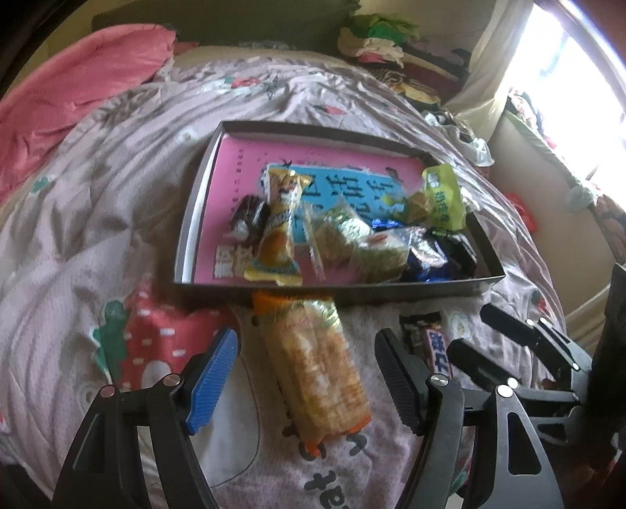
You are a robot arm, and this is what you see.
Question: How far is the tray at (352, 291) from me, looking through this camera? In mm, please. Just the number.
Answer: 154

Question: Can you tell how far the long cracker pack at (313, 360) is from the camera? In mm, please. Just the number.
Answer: 127

